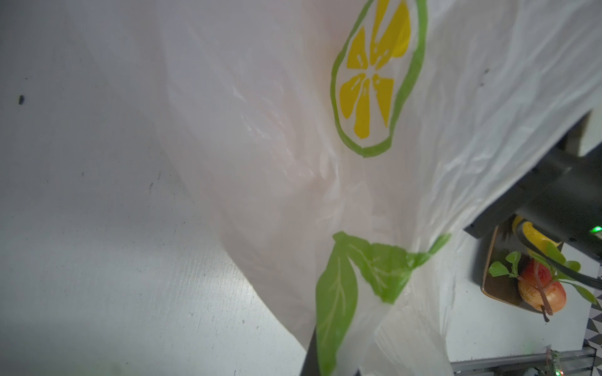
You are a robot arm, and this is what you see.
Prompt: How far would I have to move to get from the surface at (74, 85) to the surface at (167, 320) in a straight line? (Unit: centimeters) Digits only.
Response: 17.0

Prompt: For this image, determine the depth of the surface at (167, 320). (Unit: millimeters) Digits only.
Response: 169

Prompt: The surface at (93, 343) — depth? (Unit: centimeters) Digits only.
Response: 15.2

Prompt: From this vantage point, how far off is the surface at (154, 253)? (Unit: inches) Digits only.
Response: 6.4

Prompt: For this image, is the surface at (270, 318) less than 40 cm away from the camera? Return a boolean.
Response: True

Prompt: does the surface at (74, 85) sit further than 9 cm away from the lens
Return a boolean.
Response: True

